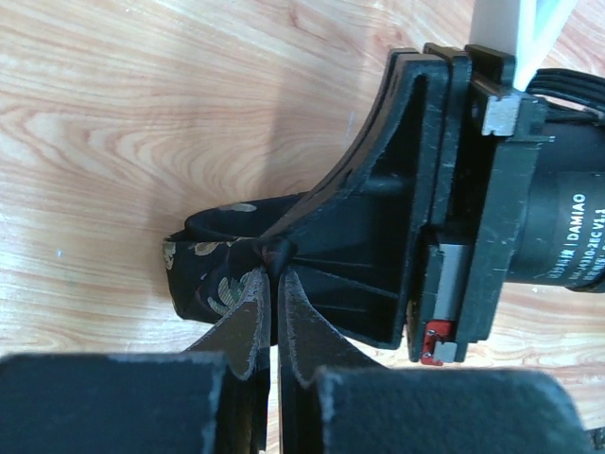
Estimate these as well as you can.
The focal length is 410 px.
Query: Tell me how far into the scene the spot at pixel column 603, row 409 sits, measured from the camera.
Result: Roughly 0.470 m.
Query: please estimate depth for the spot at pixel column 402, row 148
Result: Roughly 0.125 m.
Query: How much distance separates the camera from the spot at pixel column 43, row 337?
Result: Roughly 0.159 m.
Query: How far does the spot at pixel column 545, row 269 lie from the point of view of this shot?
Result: Roughly 0.129 m.
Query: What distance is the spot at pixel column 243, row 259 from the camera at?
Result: Roughly 0.152 m.
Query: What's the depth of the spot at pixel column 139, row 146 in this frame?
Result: Roughly 0.176 m.
